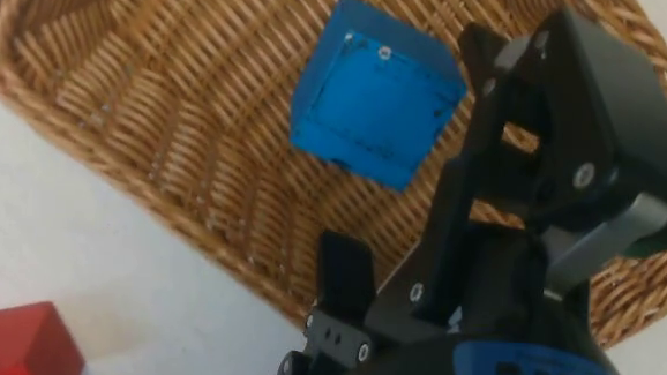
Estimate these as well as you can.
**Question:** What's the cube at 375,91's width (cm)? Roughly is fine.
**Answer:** Around 6 centimetres

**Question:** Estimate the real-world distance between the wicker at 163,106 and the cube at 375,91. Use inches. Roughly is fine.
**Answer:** Around 4 inches

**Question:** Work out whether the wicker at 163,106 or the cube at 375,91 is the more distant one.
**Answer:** The wicker

